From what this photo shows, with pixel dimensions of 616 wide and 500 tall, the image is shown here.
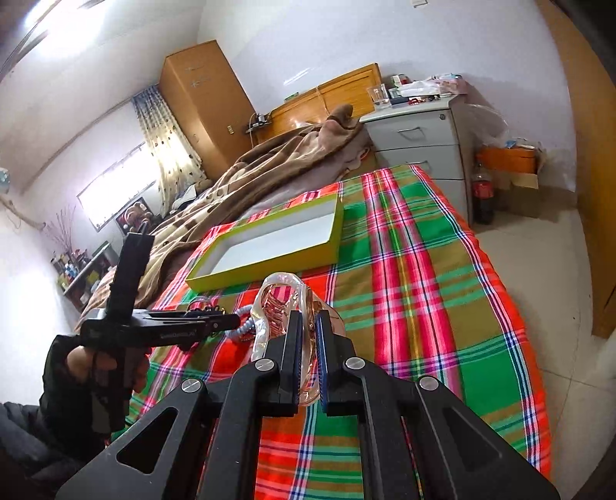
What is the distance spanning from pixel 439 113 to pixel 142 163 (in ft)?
9.44

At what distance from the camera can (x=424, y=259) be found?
0.23 m

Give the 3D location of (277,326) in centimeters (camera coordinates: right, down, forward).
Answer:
(-1.7, 4.0, 13.4)

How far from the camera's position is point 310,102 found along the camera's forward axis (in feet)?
4.63

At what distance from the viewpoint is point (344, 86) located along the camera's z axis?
1.15 meters

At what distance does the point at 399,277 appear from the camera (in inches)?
9.09

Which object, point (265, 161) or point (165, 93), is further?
point (165, 93)

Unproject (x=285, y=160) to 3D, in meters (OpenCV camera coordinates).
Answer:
(-0.112, -0.536, 1.221)

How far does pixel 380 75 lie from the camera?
3.150 feet

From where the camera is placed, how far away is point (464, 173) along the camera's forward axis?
72.1 cm

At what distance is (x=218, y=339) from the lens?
0.892 ft

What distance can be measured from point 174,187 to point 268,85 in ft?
5.07

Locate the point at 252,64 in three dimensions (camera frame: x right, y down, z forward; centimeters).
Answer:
(-50.0, -179.6, 160.5)

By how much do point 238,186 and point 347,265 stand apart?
3.599ft

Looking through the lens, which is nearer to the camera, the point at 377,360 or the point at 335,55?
the point at 377,360

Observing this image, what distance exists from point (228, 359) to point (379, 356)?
0.16m

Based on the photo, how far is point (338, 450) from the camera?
4.85 inches

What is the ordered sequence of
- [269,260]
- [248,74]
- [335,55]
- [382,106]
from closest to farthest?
[269,260] < [382,106] < [335,55] < [248,74]

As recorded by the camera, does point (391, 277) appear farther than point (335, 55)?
No

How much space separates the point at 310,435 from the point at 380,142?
3.333ft

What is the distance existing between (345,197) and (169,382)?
42.3 cm

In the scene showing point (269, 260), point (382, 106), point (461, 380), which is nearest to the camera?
point (461, 380)

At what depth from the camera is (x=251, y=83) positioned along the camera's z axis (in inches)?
70.52
